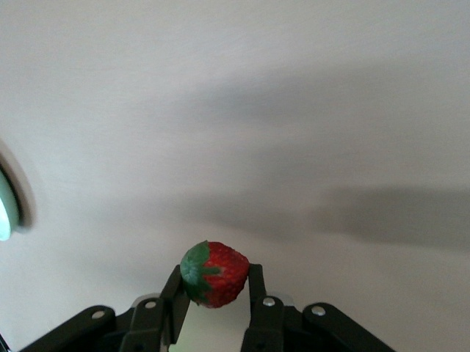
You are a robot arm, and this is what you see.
1. The red strawberry at (214,273) width, in cm? A rough figure will do.
That'd be about 3 centimeters.
2. Estimate depth: the red strawberry at (214,273). (in cm) A rough figure will do.
Close to 13 centimeters.
